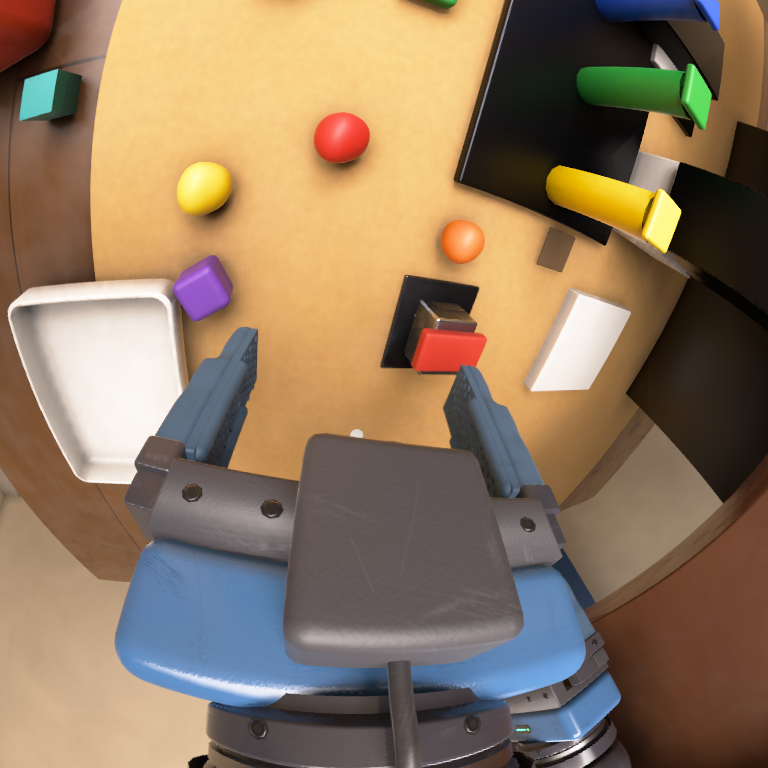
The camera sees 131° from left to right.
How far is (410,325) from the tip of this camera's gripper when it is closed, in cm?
7.2

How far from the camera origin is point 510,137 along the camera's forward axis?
14.5cm

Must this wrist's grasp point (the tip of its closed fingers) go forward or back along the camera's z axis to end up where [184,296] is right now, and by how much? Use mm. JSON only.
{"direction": "back", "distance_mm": 21}

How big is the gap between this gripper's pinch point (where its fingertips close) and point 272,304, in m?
0.067

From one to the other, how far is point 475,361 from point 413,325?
45 millimetres

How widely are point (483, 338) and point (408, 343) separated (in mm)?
49

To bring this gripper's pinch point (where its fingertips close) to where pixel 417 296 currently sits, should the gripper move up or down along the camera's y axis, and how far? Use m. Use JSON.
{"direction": "up", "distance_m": 0.048}

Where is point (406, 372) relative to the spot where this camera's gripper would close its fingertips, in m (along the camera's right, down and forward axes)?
(0.029, -0.002, 0.086)

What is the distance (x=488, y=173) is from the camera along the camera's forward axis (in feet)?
0.517

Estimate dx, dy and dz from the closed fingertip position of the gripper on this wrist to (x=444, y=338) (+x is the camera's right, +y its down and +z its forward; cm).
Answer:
(4.7, -2.0, 2.9)

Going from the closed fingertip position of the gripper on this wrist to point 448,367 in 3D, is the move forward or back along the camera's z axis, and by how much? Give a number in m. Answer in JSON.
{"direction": "forward", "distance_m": 0.044}

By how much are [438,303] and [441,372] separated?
1.72 inches

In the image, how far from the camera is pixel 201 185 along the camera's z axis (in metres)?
0.109

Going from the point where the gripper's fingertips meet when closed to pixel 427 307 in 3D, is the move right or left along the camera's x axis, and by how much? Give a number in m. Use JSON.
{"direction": "right", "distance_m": 0.039}

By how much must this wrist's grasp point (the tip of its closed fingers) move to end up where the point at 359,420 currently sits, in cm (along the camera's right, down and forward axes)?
(-0.6, 3.4, 10.2)

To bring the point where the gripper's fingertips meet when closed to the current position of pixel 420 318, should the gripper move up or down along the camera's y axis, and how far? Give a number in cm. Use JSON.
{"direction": "up", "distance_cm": 3.4}

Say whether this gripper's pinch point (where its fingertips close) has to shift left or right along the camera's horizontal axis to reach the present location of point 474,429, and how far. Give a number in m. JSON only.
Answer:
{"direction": "right", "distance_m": 0.049}

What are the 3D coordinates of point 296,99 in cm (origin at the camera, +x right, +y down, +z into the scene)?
(-4.1, -13.4, 11.5)

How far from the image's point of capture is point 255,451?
246mm

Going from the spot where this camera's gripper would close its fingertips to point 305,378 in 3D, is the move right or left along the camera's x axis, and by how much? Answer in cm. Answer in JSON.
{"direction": "left", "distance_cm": 3.9}
